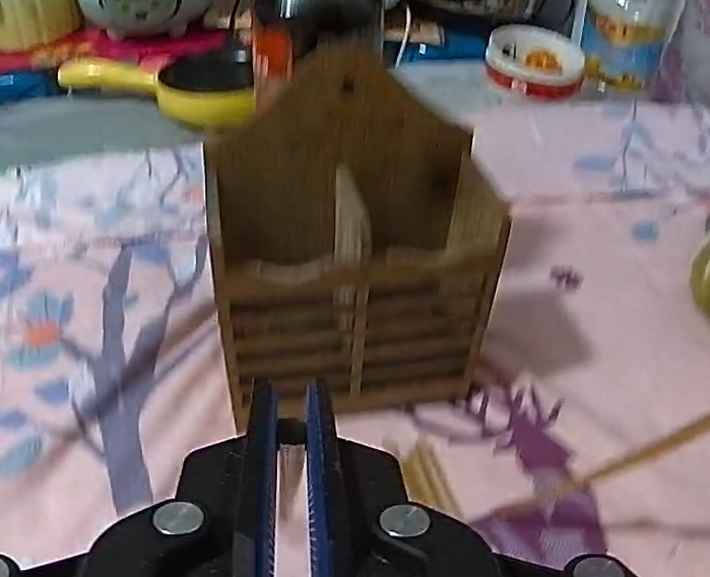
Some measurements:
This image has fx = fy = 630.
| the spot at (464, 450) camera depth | 13.8 inches |
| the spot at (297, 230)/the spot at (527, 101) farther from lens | the spot at (527, 101) |
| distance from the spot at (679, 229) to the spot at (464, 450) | 12.7 inches |
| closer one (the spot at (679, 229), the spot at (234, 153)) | the spot at (234, 153) |
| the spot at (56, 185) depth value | 19.9 inches |
